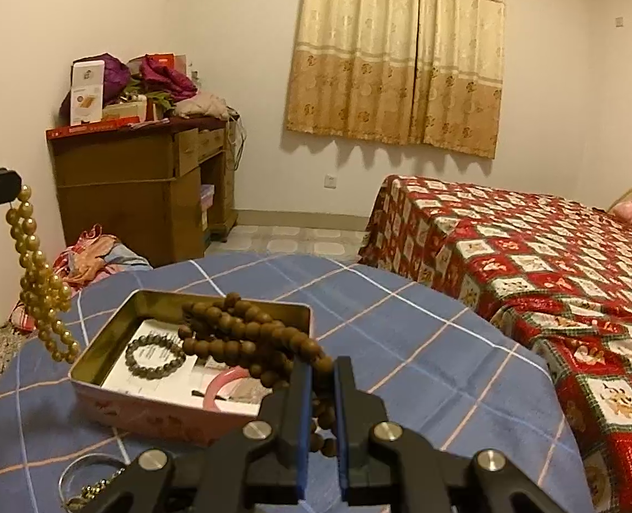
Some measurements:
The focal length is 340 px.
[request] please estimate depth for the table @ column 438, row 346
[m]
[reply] Looks like 0.353 meters.
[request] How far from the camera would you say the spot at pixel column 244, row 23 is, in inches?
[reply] Its depth is about 72.7 inches.
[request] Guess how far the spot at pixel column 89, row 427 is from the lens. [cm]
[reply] I'd estimate 21.2 centimeters.
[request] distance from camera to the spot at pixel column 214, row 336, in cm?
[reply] 14.2 centimeters or so.
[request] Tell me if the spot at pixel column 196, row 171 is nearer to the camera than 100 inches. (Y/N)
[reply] Y.
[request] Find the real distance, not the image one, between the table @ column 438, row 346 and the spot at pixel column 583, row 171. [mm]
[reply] I get 2897 millimeters.
